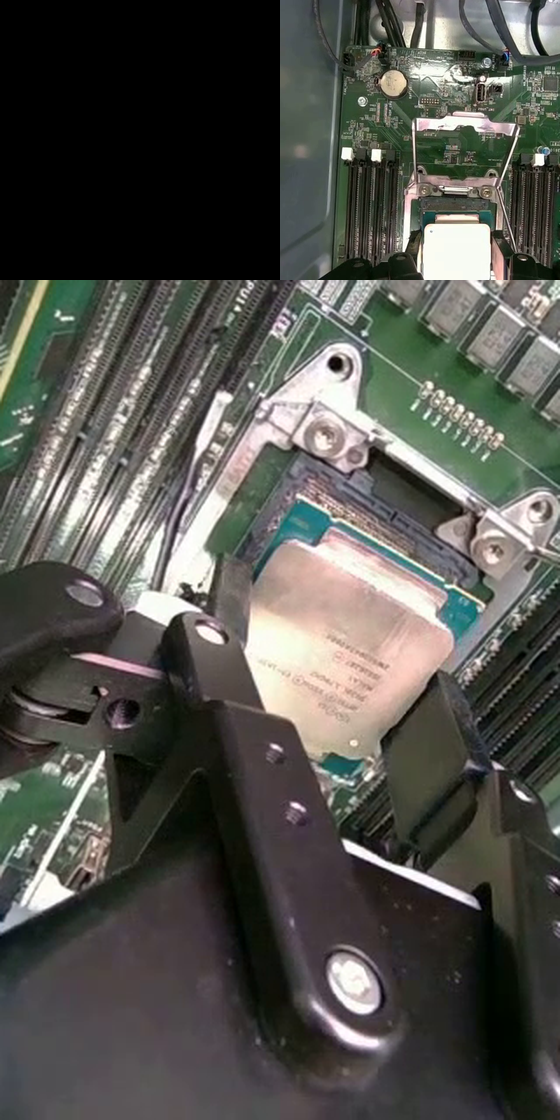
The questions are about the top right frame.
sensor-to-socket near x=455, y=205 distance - 15 cm
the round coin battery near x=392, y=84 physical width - 2 cm
